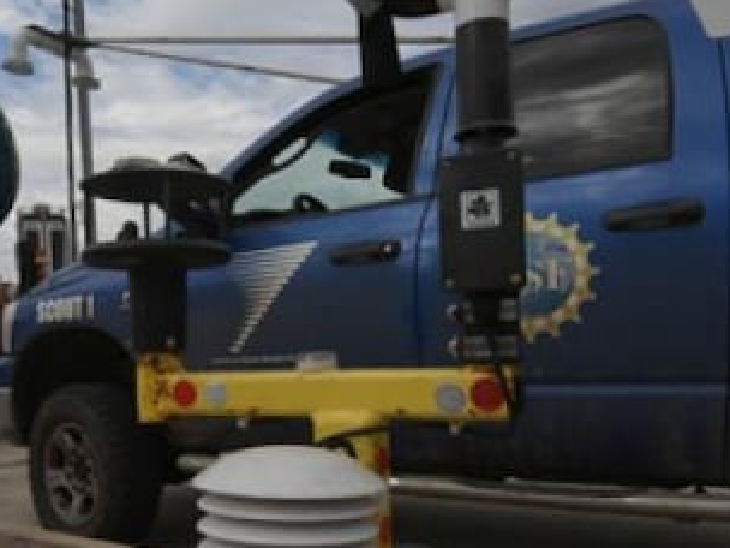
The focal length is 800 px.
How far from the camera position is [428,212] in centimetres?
303

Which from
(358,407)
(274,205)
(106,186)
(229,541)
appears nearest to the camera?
(229,541)

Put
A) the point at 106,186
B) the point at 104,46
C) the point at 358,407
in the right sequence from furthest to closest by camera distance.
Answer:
the point at 104,46
the point at 106,186
the point at 358,407

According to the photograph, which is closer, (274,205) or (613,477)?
(613,477)

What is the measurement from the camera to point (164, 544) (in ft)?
12.6

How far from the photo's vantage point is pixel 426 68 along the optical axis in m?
3.32

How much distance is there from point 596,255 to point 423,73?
1.06 meters

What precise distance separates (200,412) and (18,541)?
112 inches

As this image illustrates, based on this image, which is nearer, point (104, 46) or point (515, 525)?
point (515, 525)

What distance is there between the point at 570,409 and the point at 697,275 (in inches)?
22.7

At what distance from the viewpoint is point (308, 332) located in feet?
10.4

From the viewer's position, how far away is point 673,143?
2795mm

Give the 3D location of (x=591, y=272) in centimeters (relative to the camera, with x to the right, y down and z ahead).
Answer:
(72, 1, 277)

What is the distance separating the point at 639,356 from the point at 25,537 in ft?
9.22

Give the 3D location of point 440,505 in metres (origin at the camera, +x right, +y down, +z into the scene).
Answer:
(0.43, 1.38, 4.73)

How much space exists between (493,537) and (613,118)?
214cm

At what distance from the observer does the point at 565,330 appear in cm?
281

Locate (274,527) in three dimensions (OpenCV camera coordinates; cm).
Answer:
(-10, 27, 81)

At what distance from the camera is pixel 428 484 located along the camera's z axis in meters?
2.87

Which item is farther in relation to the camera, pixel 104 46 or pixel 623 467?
pixel 104 46

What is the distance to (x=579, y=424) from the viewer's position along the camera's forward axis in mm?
2818

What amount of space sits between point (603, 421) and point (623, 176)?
2.64 ft

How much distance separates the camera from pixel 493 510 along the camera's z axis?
4591 mm
